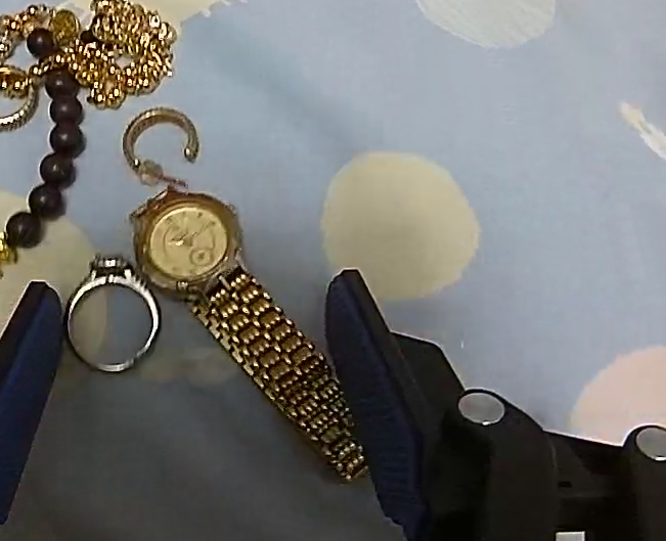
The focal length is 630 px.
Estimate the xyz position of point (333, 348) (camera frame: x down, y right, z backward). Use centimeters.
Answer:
(1.4, 0.0, -11.7)

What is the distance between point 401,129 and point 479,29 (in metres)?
0.04

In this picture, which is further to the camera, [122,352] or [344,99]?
[344,99]

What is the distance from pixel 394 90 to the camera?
0.486ft

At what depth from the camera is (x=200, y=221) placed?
129 millimetres

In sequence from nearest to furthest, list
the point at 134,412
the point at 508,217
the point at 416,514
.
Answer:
the point at 416,514, the point at 134,412, the point at 508,217

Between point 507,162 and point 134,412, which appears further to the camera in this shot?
point 507,162

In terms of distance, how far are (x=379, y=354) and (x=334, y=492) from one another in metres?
0.04

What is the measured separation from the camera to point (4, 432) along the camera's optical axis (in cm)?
7.8

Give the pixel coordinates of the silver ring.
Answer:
(113, 314)

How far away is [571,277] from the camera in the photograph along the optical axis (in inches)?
5.41

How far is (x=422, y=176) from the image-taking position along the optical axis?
0.464ft

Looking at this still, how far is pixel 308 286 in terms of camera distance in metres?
0.13

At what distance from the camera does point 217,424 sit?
120 millimetres

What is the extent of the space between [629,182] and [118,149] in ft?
0.41

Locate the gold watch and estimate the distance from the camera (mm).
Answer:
(188, 236), 128 mm

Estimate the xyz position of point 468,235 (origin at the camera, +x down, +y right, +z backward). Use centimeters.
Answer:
(-0.7, 3.0, -13.8)

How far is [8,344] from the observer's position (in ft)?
0.30

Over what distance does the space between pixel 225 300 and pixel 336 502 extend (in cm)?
4.7
